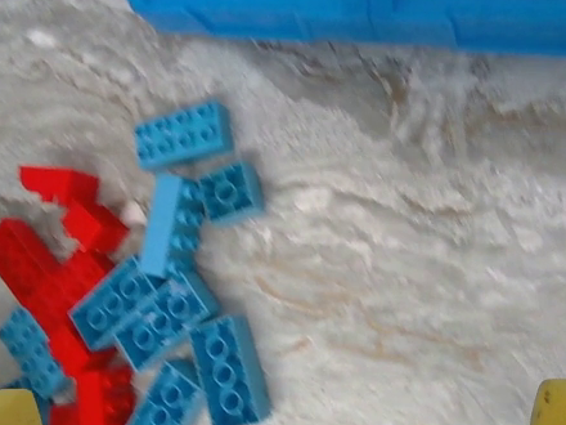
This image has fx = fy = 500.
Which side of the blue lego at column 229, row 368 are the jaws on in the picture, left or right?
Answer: Right
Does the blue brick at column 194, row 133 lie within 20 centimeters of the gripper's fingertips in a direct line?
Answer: Nope
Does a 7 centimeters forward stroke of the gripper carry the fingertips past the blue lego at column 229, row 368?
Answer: Nope
